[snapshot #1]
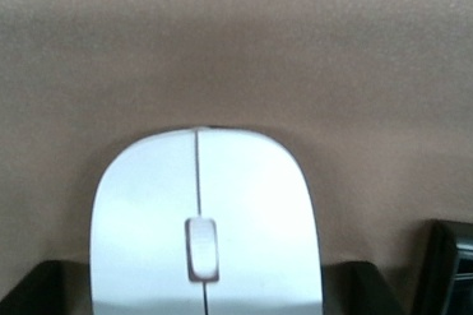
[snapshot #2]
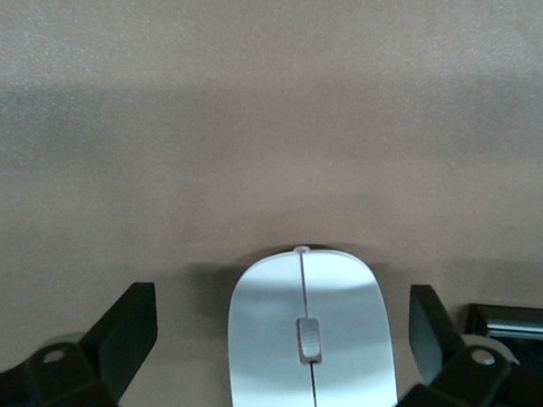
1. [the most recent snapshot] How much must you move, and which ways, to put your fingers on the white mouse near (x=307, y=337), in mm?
The white mouse near (x=307, y=337) is 9 mm to the right, 0 mm down and 20 mm back.
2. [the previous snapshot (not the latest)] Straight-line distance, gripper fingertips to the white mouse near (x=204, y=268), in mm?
53 mm from the fingertips.
